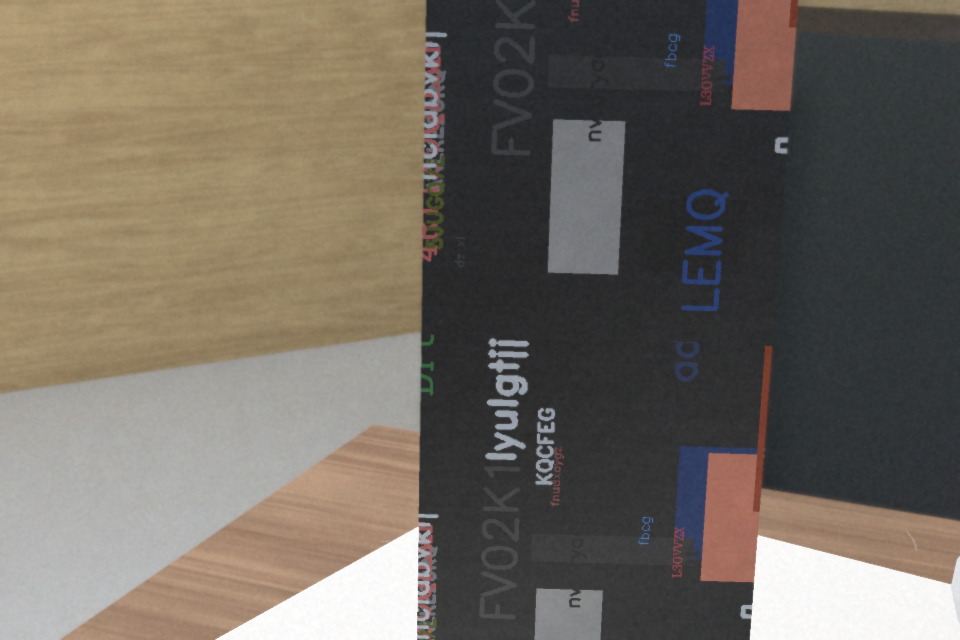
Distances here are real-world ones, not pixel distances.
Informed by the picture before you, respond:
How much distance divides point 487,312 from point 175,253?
9.093 feet

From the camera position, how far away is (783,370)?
2.386 metres

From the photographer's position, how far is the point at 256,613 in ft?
1.473

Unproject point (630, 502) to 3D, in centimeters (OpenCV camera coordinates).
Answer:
(3.0, 3.7, 33.0)

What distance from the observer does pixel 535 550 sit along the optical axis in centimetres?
33.4

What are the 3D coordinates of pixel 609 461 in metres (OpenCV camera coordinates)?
(0.026, 0.028, 0.328)

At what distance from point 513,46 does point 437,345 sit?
0.198 ft

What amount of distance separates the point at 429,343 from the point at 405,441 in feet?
0.867

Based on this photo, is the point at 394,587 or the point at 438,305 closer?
the point at 438,305

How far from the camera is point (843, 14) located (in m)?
2.547

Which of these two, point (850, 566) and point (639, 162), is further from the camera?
point (850, 566)

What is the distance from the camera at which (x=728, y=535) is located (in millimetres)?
332

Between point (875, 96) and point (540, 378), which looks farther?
point (875, 96)

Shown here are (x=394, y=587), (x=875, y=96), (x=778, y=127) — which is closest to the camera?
(x=778, y=127)

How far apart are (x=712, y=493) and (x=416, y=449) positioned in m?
0.256

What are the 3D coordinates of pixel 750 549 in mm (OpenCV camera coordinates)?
(55, 47, 333)

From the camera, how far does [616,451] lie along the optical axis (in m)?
0.327

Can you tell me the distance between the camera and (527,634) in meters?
0.339

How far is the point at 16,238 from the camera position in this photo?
2.866 m

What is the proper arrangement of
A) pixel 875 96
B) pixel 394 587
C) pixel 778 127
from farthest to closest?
1. pixel 875 96
2. pixel 394 587
3. pixel 778 127

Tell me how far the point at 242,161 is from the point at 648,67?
280.1cm

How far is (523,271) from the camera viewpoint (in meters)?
0.318

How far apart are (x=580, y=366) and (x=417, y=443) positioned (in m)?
0.264
